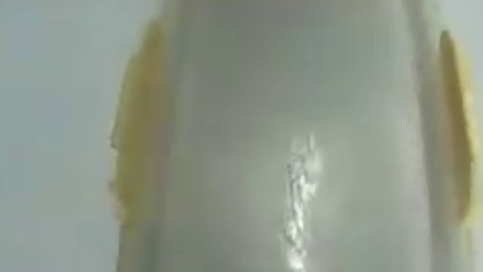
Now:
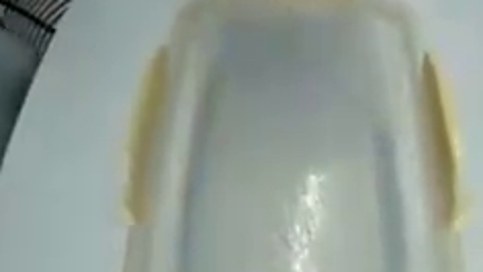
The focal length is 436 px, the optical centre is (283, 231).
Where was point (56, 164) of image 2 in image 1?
out of view
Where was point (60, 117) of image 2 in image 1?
out of view
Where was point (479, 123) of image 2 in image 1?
out of view
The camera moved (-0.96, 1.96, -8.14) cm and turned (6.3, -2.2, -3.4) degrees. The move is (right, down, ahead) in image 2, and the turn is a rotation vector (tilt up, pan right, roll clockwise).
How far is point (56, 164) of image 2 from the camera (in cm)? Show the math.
Match in image 1: out of view, so can't triangulate
Depth by eye ≈ 23.6 cm
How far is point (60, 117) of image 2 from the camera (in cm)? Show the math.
Match in image 1: out of view, so can't triangulate
Depth by eye ≈ 24.9 cm
